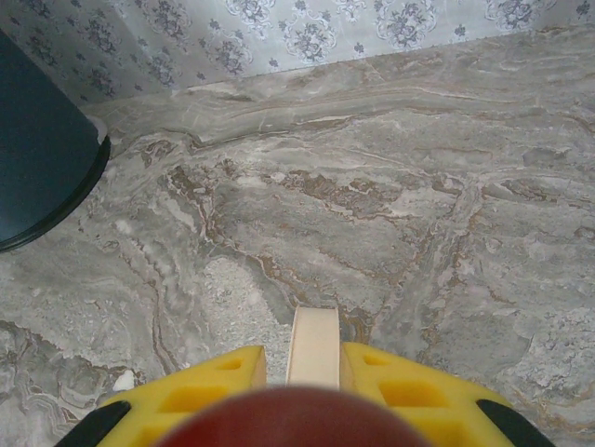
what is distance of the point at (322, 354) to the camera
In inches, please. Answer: It's roughly 3.6 inches from the lens.
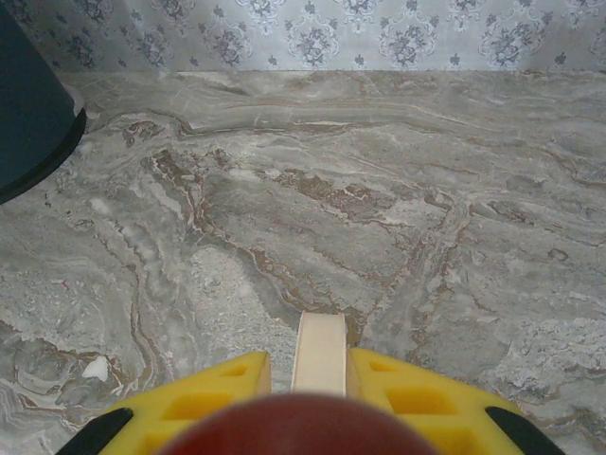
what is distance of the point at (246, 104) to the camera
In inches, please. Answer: It's roughly 18.4 inches from the lens.
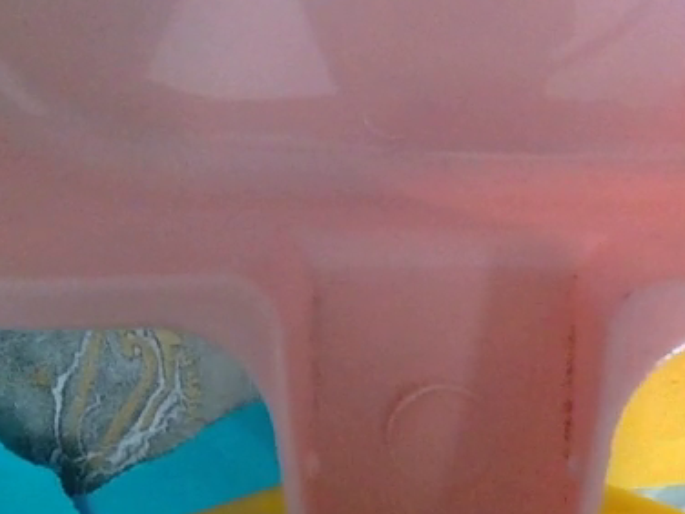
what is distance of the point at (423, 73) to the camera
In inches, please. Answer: It's roughly 3.1 inches from the lens.
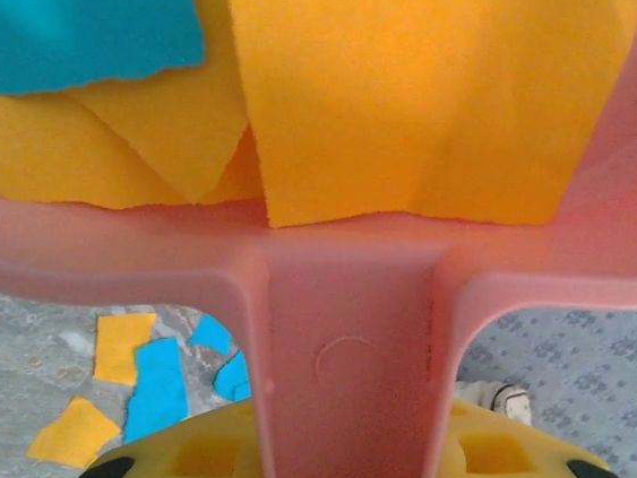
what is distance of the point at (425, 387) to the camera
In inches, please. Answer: It's roughly 2.3 inches from the lens.
